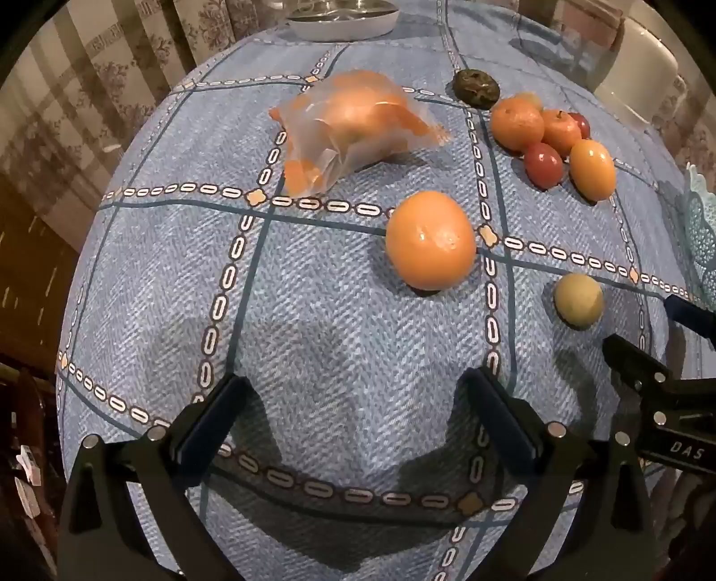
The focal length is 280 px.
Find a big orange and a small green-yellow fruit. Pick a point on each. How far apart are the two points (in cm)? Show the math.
Big orange: at (429, 240), depth: about 9.7 cm
Small green-yellow fruit: at (578, 301), depth: about 9.8 cm
Gap across the image: about 8.1 cm
Depth gap = 9.8 - 9.7 = 0.1 cm
Distance = sqrt(gap across the image^2 + depth gap^2) = sqrt(8.1^2 + 0.1^2) = 8.1 cm
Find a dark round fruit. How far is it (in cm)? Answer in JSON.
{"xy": [475, 87], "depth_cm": 15.4}
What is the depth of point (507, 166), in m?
0.14
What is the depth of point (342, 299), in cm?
12.0
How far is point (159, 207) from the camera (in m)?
0.14
